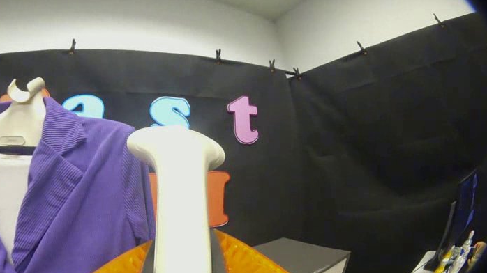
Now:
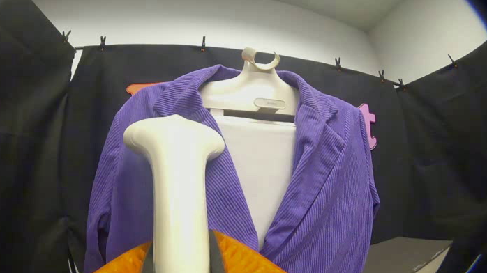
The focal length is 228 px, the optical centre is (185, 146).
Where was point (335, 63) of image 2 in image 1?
[216, 55]
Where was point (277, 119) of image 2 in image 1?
[24, 153]
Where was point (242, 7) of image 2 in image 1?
[133, 1]
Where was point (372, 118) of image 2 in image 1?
[252, 110]
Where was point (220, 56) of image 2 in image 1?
[86, 58]
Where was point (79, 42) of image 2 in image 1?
out of view
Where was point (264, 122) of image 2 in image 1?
[11, 157]
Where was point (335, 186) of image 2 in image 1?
[66, 219]
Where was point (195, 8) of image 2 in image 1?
[83, 6]
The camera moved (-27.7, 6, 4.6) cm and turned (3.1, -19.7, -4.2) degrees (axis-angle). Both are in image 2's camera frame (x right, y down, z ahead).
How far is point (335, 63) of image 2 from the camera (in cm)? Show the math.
Match in image 1: (216, 55)
Lens distortion: too large to triangulate
Depth ≈ 106.6 cm
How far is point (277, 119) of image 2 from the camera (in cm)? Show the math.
Match in image 1: (24, 153)
Lens distortion: too large to triangulate
Depth ≈ 31.8 cm
